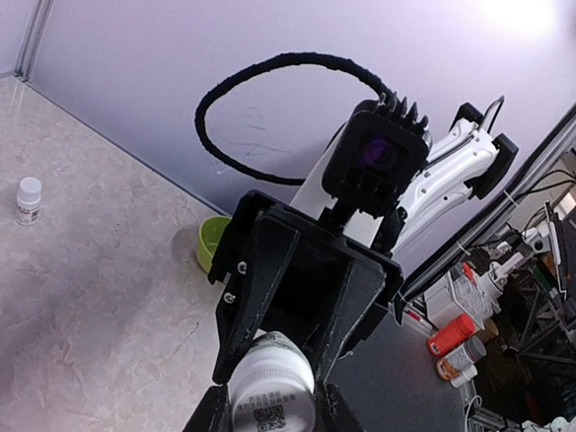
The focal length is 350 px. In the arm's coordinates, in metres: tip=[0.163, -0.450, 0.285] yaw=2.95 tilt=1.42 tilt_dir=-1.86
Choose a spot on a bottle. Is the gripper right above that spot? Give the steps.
Bottle: at (271, 384)
Spot straight below the gripper: (271, 399)
Offset right in the picture ≈ -0.006 m
Offset up in the picture ≈ -0.001 m
Picture right, in the arm's axes = (cos(yaw), sin(yaw)) = (cos(2.95), sin(2.95)) = (-0.982, 0.190)
Picture up, in the arm's axes = (-sin(yaw), cos(yaw)) = (-0.190, -0.982)
Move = offset right × picture right + offset up × picture up = -0.006 × (-0.982, 0.190) + (-0.001) × (-0.190, -0.982) = (0.006, 0.000) m
Target = tip + move = (0.163, -0.450) + (0.006, 0.000) = (0.169, -0.450) m
Length of the move = √(0.006² + 0.000²) = 0.006 m
Lined up (within 0.02 m)? 0.006 < 0.02, so yes
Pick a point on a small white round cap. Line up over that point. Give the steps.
Small white round cap: at (31, 186)
Spot straight below the gripper: (271, 399)
Offset right in the picture ≈ -0.205 m
Offset up in the picture ≈ 0.271 m
Picture right, in the arm's axes = (cos(yaw), sin(yaw)) = (cos(2.95), sin(2.95)) = (-0.982, 0.190)
Picture up, in the arm's axes = (-sin(yaw), cos(yaw)) = (-0.190, -0.982)
Move = offset right × picture right + offset up × picture up = -0.205 × (-0.982, 0.190) + 0.271 × (-0.190, -0.982) = (0.150, -0.305) m
Target = tip + move = (0.163, -0.450) + (0.150, -0.305) = (0.313, -0.755) m
Length of the move = √(0.150² + (-0.305)²) = 0.340 m
Lined up before the move (within 0.02 m)? 0.340 ≥ 0.02, so no
